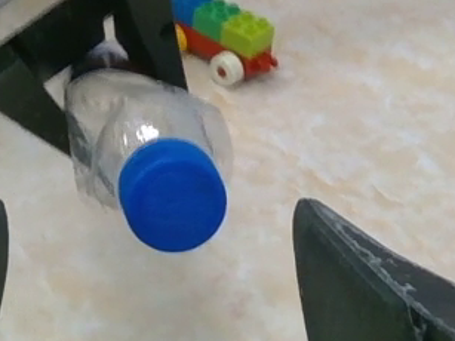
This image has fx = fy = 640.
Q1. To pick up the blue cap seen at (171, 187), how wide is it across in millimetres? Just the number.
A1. 28

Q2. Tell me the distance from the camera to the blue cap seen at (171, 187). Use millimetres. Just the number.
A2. 178

